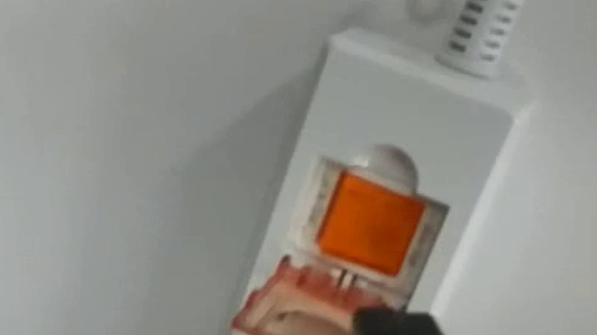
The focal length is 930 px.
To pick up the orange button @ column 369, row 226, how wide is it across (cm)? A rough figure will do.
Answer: 2 cm
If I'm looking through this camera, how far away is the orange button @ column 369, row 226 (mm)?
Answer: 229 mm
